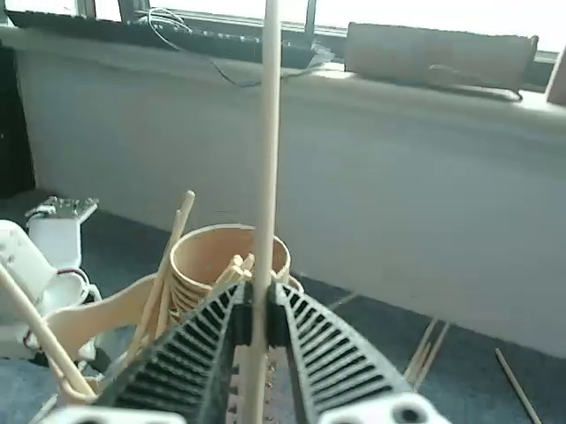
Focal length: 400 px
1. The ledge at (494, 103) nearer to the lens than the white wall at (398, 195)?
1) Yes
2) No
1
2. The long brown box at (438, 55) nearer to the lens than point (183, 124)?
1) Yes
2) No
1
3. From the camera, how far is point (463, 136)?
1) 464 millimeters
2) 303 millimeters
1
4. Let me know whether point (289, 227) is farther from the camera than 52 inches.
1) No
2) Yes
1
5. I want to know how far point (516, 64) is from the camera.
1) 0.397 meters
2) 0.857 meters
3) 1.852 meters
1
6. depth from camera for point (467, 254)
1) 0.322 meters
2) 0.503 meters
2
